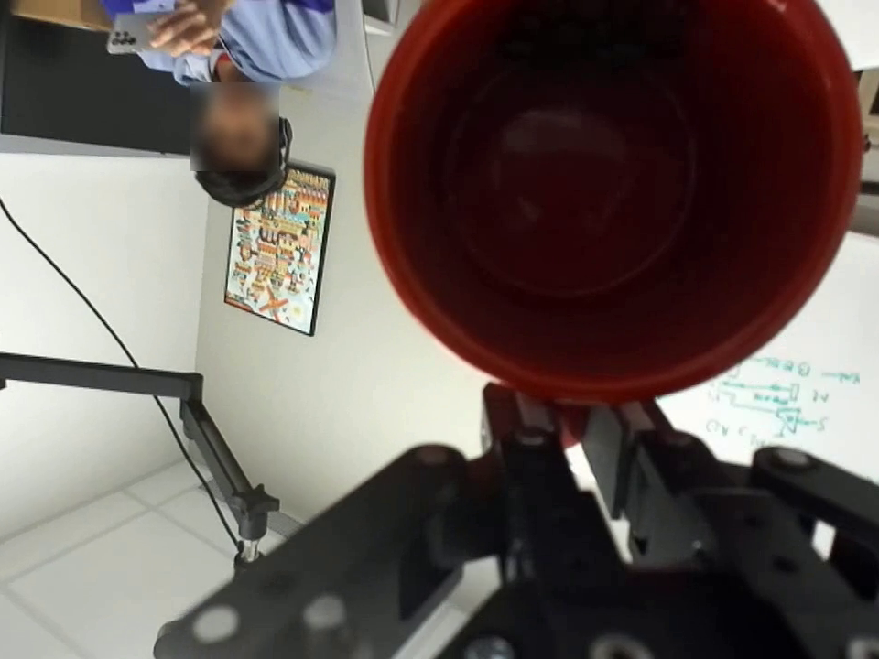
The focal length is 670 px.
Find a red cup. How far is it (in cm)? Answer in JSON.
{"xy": [612, 202], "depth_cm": 18.1}
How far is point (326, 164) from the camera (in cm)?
233.9
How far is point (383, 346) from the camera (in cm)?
236.2
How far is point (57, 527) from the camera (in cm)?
247.7
